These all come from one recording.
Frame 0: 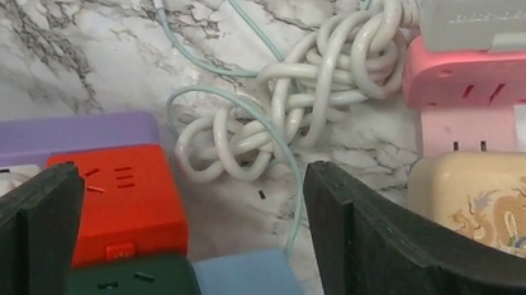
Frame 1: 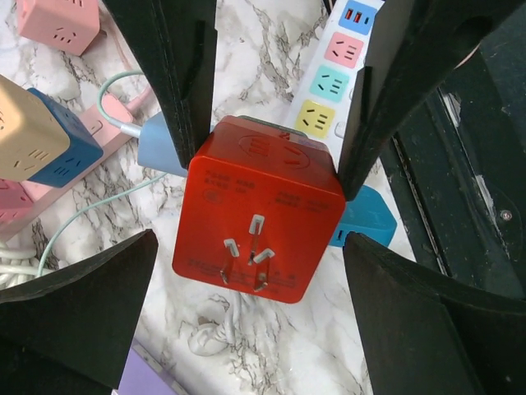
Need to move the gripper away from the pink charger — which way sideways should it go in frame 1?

Right

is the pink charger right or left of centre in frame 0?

Right

